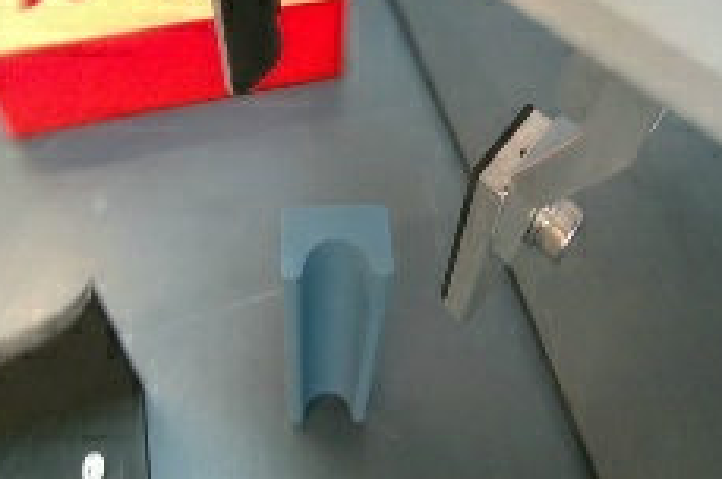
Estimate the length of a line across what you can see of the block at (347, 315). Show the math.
True size: about 3.6 cm
Edge pixels: (285, 315), (383, 315)
Size in pixels = 383 - 285 = 98 px
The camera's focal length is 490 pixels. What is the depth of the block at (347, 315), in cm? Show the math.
Distance from the camera = focal length * true size / size in pixels = 490 * 3.6 / 98 = 18.0 cm
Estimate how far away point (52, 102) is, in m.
0.32
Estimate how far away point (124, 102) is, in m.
0.33
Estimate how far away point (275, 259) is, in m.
0.29
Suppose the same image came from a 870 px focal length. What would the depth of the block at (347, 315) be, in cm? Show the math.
Distance from the camera = focal length * true size / size in pixels = 870 * 3.6 / 98 = 32.0 cm
